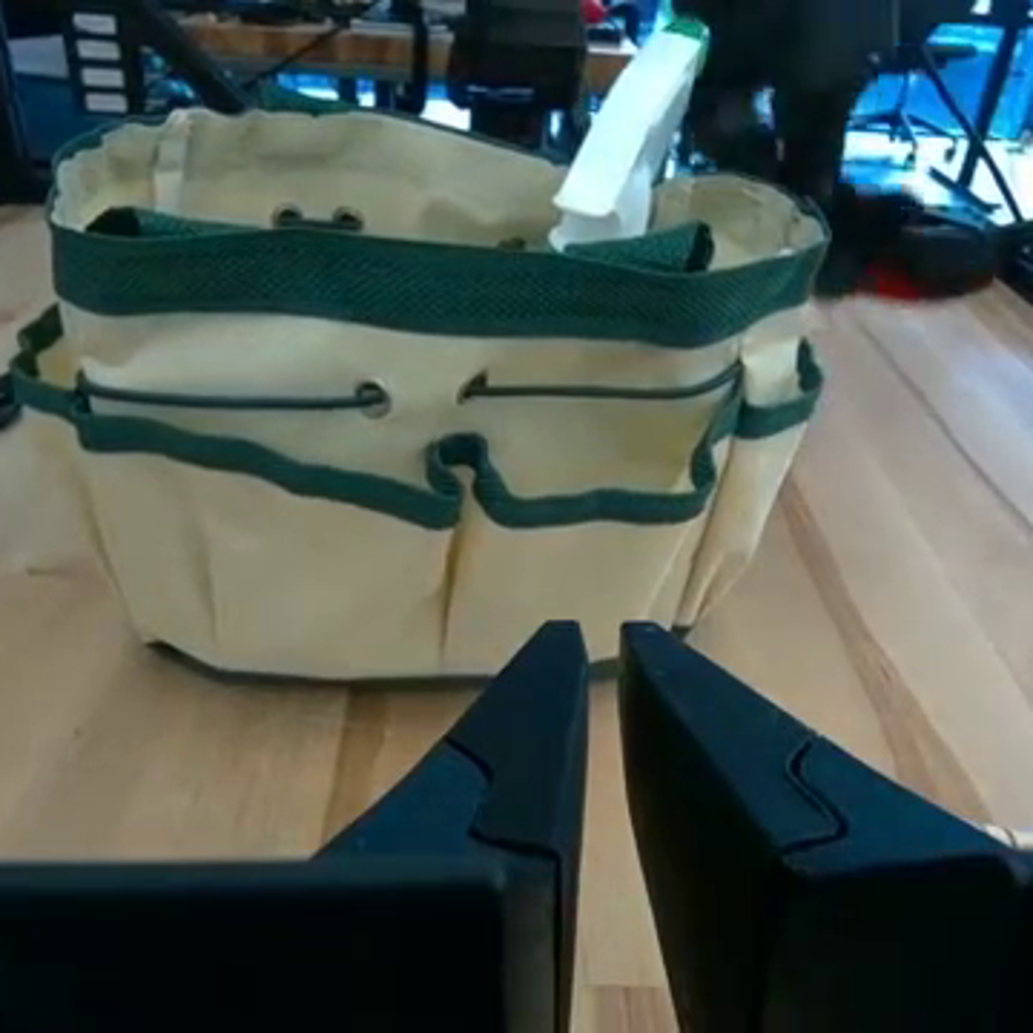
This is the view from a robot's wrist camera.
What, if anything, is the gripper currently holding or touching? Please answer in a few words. Nothing.
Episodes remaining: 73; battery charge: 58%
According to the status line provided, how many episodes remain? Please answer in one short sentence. There are 73 episodes remaining.
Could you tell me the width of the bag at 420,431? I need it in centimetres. 19.6
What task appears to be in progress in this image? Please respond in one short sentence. The gripper appears to be approaching a cream and green fabric bag, perhaps to put items into it or take them out.
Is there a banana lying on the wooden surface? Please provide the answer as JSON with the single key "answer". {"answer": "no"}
